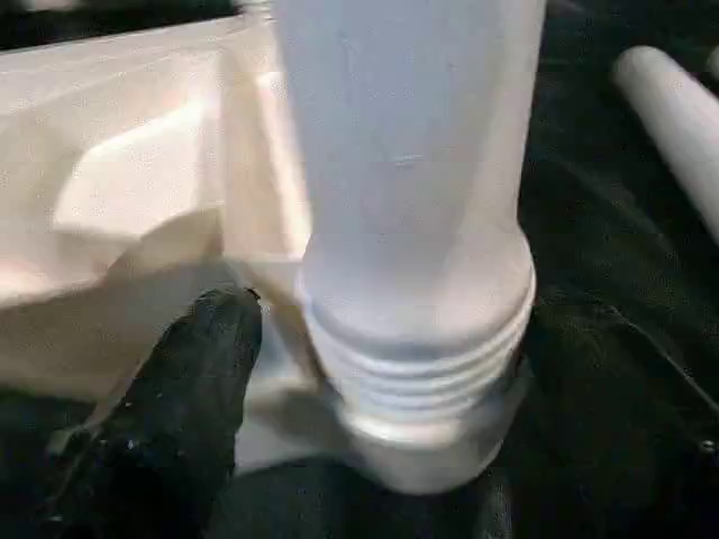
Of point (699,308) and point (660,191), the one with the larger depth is point (660,191).
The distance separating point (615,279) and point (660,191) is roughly 91 millimetres.
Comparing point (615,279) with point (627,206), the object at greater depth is point (627,206).
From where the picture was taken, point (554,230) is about 240 millimetres away.
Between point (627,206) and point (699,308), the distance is 79 millimetres.
